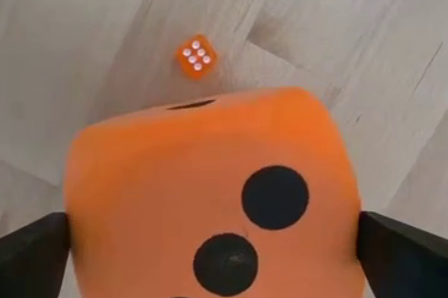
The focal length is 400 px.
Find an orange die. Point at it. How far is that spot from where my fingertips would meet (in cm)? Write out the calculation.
Where the fingertips would meet: at (219, 232), depth ≈ 10.9 cm
Orange die: at (213, 257), depth ≈ 10.4 cm
Forward = object depth - fingertip depth = 10.4 - 10.9 = -0.5 cm
Right of the fingertips ≈ -0.2 cm
Down from the fingertips ≈ 0.6 cm
Distance = √(forward² + right² + down²) = √((-0.5)² + (-0.2)² + 0.6²) = 0.8 cm
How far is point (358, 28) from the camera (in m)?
0.165
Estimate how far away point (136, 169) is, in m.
0.101
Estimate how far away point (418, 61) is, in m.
0.167
